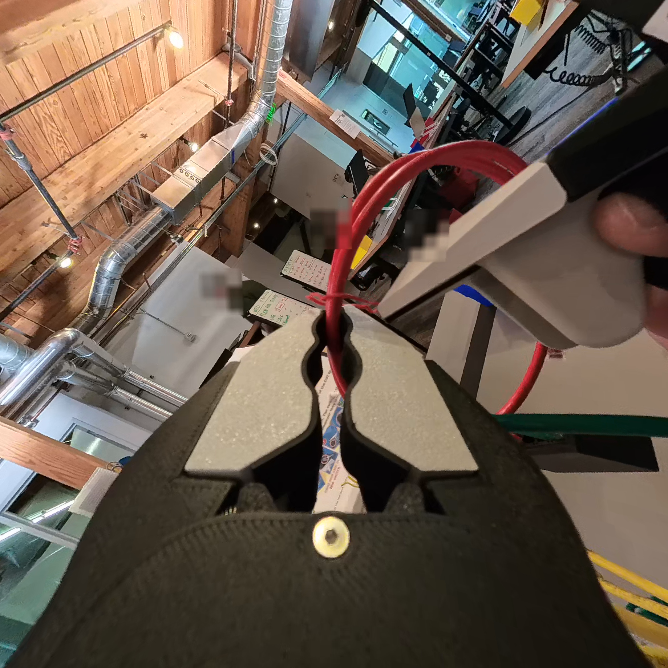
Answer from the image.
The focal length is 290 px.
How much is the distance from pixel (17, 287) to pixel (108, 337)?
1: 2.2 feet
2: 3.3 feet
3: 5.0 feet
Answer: 2
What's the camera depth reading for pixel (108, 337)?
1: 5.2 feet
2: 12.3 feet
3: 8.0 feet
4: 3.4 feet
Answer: 2
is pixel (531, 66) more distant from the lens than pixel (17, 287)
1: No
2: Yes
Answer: 1
